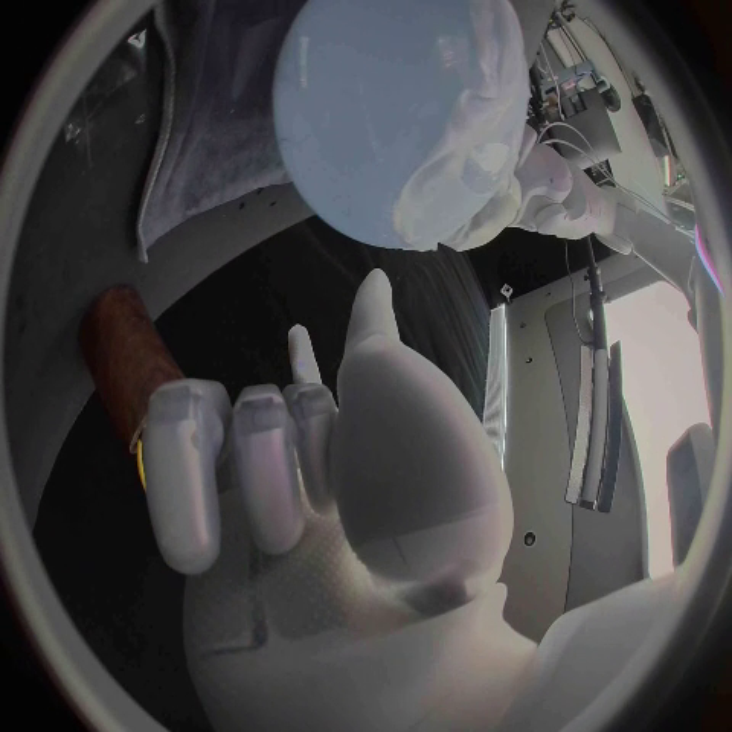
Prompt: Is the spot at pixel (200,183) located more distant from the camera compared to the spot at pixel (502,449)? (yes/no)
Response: No

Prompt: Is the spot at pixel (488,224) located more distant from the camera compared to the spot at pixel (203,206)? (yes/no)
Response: Yes

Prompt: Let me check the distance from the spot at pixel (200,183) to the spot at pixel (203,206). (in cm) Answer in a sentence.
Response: The actual distance between the spot at pixel (200,183) and the spot at pixel (203,206) is close to 2.6cm.

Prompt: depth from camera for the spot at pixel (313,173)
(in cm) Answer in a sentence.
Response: The camera depth at the spot at pixel (313,173) is 9.7cm.

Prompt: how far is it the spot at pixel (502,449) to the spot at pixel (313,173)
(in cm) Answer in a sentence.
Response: The straight-line distance between the spot at pixel (502,449) and the spot at pixel (313,173) is 198.9cm.

